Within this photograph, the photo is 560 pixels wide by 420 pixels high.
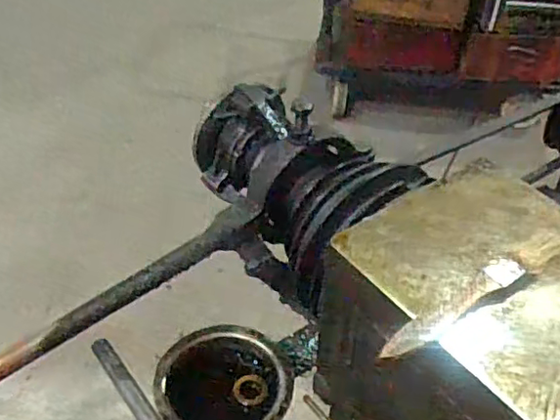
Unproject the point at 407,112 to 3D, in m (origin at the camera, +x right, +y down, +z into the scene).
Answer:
(0.447, -0.338, 2.186)

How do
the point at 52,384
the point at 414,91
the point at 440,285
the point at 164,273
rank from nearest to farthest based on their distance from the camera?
the point at 440,285
the point at 164,273
the point at 52,384
the point at 414,91

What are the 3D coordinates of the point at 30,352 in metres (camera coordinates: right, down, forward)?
(-0.186, 0.107, 0.454)

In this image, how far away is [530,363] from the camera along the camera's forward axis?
0.333m

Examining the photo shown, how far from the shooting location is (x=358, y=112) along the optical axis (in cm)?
229.6

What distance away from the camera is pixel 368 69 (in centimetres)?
223.7

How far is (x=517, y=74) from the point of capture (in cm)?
191.4

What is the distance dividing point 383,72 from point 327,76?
8.69 inches

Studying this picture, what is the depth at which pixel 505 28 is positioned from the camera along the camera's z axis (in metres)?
1.938

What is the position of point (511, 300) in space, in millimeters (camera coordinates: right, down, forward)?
(139, 55, 364)

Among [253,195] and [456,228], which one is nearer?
[456,228]

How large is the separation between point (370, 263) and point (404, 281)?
0.024 metres

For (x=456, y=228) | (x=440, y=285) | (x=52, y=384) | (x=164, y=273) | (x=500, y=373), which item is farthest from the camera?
(x=52, y=384)

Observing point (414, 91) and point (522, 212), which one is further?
point (414, 91)

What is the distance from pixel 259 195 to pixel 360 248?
14.6cm

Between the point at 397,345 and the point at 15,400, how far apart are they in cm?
129.7

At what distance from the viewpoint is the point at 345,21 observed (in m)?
2.239

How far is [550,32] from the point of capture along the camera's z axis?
1806mm

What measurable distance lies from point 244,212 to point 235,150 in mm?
81

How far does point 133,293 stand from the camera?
1.597ft

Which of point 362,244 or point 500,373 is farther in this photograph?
point 362,244

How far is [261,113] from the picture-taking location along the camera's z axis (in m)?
0.555

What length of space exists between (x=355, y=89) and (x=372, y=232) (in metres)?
1.949
